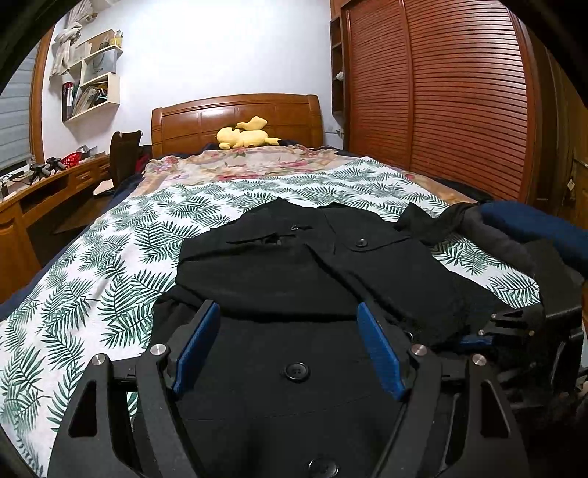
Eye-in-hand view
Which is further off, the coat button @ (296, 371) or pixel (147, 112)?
Pixel (147, 112).
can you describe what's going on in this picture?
a black garment is spread out on a bed with a green and white leaf-print cover, with black and blue gripper fingers in the foreground. a yellow plush toy sits near the wooden headboard, and there's a wooden desk on the left. a large wooden wardrobe with slatted doors stands on the right.
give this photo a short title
black garment on a leafy bed
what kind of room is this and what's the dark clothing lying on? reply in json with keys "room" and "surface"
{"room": "bedroom", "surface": "bed"}
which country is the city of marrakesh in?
morocco
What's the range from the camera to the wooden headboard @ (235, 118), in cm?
Roughly 145.6 centimetres.
